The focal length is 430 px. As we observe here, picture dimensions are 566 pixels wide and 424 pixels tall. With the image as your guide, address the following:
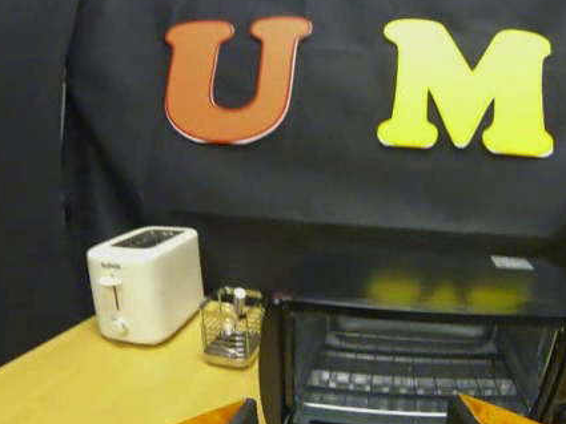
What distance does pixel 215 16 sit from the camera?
794 mm

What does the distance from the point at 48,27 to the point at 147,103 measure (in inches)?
12.77

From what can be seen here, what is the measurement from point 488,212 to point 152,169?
0.645 m

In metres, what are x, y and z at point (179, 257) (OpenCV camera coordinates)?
(-0.161, 0.077, 0.637)

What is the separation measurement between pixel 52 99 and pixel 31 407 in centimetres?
68.3

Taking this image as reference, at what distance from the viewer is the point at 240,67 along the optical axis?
789mm

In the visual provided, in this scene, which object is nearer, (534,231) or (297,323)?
(297,323)

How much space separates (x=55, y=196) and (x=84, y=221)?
0.101 m

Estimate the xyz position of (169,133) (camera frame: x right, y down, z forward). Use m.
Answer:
(-0.229, -0.175, 0.817)

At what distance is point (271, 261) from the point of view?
774mm

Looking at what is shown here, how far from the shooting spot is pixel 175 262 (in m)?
0.621

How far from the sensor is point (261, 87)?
780 mm

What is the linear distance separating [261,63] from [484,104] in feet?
1.411

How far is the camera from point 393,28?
2.367ft

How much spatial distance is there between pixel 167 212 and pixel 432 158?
1.682 feet

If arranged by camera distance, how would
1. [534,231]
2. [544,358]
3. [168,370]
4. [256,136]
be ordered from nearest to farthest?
[544,358]
[168,370]
[534,231]
[256,136]

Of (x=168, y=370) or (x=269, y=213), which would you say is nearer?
(x=168, y=370)

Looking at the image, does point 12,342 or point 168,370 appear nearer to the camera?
point 168,370

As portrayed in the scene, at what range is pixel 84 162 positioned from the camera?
87.6 cm

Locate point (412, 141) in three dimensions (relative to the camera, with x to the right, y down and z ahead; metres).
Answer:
(0.227, -0.145, 0.725)

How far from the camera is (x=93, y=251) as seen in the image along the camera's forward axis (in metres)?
0.558

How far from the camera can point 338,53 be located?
75.0 centimetres

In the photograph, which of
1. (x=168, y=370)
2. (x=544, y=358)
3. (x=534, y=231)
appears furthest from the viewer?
(x=534, y=231)
